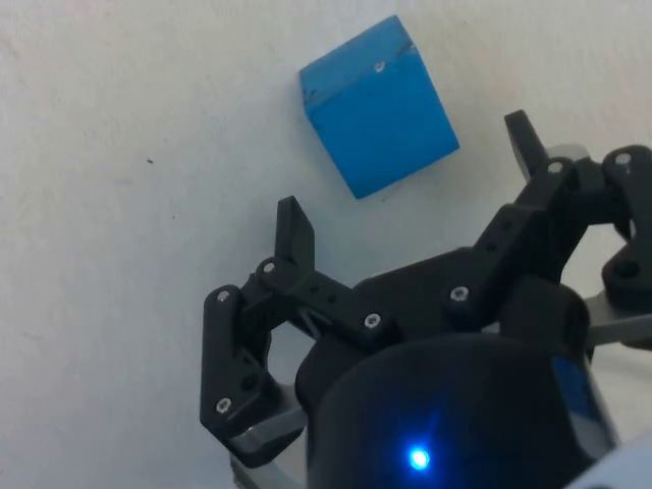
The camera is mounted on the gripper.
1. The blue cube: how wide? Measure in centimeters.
4.9
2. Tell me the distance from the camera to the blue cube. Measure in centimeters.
24.8
